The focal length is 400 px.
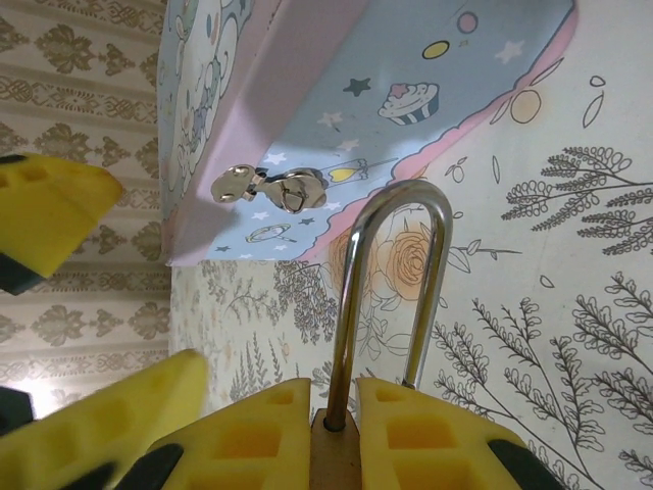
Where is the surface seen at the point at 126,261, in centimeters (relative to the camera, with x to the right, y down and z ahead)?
(-34.3, 2.9, 66.7)

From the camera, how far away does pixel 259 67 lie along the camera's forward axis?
84 millimetres

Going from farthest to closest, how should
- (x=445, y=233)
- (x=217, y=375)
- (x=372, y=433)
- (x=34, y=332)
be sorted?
(x=34, y=332), (x=217, y=375), (x=445, y=233), (x=372, y=433)

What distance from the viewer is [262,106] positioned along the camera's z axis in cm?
9.5

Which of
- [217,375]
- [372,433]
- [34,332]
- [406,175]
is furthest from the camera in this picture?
[34,332]

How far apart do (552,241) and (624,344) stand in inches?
1.13

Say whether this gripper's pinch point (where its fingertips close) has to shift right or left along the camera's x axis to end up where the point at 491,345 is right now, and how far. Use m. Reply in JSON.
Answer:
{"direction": "right", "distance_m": 0.047}

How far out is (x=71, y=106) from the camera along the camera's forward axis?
1.974 feet

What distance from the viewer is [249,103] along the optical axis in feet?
0.31

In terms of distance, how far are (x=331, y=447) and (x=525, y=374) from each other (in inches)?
2.44

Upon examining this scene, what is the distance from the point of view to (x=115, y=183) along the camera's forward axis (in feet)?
0.59

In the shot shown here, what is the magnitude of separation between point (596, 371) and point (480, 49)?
82 millimetres

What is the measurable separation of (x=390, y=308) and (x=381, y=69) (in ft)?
0.31

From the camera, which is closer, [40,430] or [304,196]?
[40,430]

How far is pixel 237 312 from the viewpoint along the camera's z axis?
0.33 meters

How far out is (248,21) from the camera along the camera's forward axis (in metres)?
0.09

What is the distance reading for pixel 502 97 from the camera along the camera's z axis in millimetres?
115

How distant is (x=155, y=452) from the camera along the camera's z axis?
6.1cm

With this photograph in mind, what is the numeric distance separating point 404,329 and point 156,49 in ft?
2.24

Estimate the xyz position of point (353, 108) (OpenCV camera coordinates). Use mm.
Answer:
(6, -36, 106)

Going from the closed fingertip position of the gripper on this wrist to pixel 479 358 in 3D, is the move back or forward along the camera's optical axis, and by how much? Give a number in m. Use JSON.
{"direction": "forward", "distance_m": 0.029}

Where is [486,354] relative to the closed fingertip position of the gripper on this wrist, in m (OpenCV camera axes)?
(0.046, -0.002, 0.027)

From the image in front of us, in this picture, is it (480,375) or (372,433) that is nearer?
(372,433)

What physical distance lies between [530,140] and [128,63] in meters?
0.69

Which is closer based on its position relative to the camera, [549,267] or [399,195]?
[399,195]

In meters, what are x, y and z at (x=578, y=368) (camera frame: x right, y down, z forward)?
(0.061, 0.030, 0.097)

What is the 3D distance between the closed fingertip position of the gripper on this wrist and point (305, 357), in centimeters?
13.4
